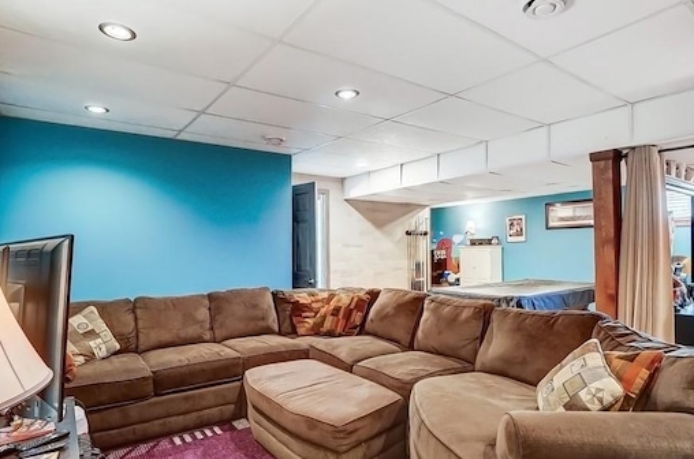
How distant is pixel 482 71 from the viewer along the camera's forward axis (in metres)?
2.49

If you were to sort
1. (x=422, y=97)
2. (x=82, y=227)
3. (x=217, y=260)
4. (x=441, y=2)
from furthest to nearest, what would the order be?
(x=217, y=260) > (x=82, y=227) > (x=422, y=97) > (x=441, y=2)

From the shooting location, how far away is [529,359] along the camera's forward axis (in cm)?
230

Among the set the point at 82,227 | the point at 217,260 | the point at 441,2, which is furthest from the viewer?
the point at 217,260

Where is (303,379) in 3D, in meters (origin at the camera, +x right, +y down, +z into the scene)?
(-0.27, 0.95, 2.58)

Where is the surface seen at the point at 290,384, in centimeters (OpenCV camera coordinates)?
(-34, 95, 250)

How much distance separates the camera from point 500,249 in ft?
26.4

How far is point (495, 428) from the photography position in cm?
168

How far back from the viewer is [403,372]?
8.40ft

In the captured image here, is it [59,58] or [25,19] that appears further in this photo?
[59,58]

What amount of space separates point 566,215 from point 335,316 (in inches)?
205

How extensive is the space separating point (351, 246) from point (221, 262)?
8.53ft

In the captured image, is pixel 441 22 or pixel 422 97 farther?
pixel 422 97

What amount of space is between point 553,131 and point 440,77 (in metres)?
1.57

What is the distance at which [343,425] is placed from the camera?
1.99m

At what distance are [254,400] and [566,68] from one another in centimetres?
275

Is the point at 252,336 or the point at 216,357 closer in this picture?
the point at 216,357

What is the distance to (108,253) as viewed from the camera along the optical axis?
377cm

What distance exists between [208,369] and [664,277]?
3.47 m

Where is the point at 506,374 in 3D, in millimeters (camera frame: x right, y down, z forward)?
(945, 865, 2397)

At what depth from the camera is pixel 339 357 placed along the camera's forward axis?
304 centimetres

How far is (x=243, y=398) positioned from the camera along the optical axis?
3108 mm

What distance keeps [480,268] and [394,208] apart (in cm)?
241
